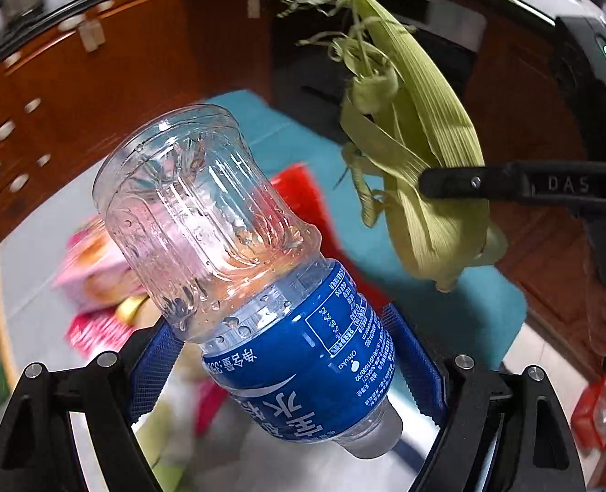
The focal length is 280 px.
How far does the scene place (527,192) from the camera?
0.083 meters

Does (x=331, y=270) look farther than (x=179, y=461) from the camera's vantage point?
No

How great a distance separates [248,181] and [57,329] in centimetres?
33.6

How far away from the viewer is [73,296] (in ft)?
0.688

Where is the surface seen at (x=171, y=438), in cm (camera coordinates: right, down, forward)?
(-11.5, 17.8, 19.4)

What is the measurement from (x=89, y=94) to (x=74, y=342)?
40.77 inches

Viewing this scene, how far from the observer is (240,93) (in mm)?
491

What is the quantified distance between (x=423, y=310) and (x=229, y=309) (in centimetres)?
25.0

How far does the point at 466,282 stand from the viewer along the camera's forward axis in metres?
0.291

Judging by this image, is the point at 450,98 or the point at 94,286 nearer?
the point at 450,98

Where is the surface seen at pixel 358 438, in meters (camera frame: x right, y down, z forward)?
(0.025, 0.084, 0.101)

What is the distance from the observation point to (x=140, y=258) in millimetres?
80

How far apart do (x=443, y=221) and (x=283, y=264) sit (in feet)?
0.391

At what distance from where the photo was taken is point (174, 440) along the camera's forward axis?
0.635ft

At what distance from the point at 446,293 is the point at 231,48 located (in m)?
1.037

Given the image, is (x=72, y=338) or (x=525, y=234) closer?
(x=72, y=338)

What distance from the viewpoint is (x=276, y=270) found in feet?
0.273

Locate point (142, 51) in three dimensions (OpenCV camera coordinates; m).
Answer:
(-0.637, -0.782, 0.804)

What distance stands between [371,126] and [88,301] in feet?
0.954

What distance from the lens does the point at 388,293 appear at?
0.284m

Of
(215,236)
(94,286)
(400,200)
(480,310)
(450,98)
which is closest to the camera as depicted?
(215,236)

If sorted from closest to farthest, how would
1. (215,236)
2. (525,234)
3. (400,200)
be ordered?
(215,236) < (400,200) < (525,234)

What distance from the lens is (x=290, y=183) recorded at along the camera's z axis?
27.7cm
